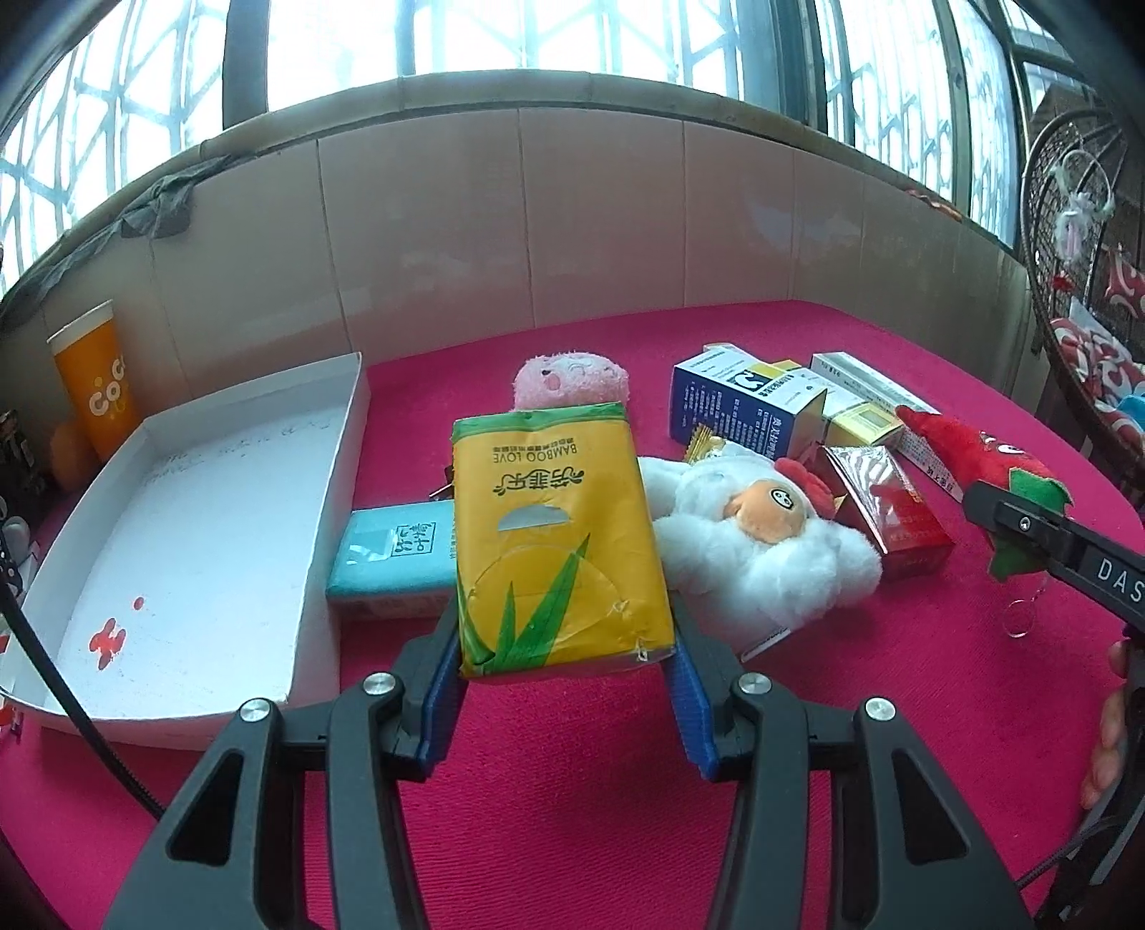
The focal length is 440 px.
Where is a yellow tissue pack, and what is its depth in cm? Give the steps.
Location: (558, 563)
Opposite edges: (456, 548), (652, 534)
Apparent span = √((652 − 456)² + (548 − 534)²) = 196 px
True span ≈ 4.9 cm
Distance = focal length × true span / apparent span = 440 × 4.9 / 196 = 11.0 cm
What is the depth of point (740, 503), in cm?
13.5
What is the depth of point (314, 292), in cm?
34.7
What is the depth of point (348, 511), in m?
0.21
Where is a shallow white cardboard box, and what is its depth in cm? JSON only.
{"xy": [205, 537], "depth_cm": 20.6}
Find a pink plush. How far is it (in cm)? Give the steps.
Location: (570, 379)
Opposite edges: (513, 383), (628, 375)
Apparent span = √((628 − 513)² + (383 − 375)²) = 115 px
True span ≈ 7.1 cm
Distance = focal length × true span / apparent span = 440 × 7.1 / 115 = 27.2 cm
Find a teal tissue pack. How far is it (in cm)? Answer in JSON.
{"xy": [395, 566], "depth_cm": 16.1}
